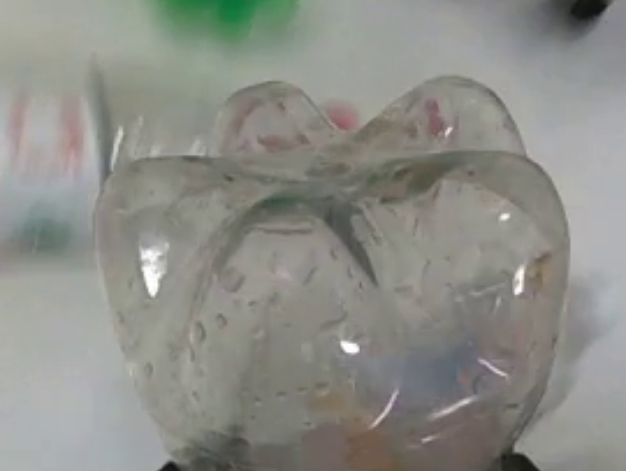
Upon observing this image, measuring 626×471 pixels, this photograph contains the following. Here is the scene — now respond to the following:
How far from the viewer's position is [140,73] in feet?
1.29

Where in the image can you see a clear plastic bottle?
[337,383]

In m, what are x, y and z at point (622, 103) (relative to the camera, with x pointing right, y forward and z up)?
(0.164, 0.481, 0.070)

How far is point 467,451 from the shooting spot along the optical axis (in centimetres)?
11.1

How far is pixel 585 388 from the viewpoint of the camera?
0.44 meters

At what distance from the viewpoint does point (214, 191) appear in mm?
117

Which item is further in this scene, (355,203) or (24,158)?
(24,158)

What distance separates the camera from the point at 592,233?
46.0cm

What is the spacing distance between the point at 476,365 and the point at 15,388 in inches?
11.02

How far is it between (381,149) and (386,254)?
0.075 ft

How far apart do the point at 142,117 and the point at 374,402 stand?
0.837 ft

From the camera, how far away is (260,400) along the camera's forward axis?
0.11 metres

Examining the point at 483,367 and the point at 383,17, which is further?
the point at 383,17

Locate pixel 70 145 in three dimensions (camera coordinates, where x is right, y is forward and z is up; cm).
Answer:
(-7.9, 31.6, 2.9)

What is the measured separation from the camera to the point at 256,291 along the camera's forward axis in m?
0.11

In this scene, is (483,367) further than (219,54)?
No

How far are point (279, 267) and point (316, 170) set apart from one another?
1.9cm

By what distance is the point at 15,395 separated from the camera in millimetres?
352
